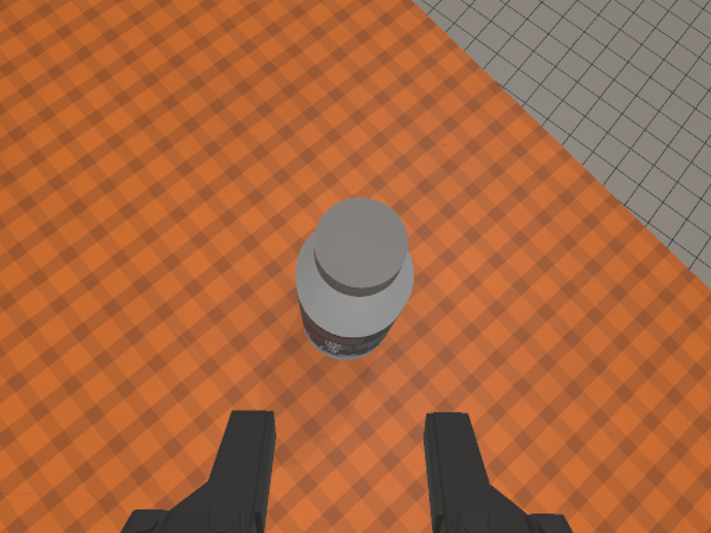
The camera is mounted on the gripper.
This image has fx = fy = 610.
From the lens, the surface at (371, 421) is about 31 cm away.
The distance between the camera and the surface at (393, 31) comes out to 37 cm.
From where the picture was taken, the bottle near (354, 275) is about 19 cm away.
Measured in 3D, the distance from the surface at (96, 18) to the surface at (106, 474) is 25 cm.
From the lens, the surface at (96, 18) is about 36 cm away.
Measured point to point, the surface at (131, 200) and the bottle near (354, 275) are 19 cm apart.
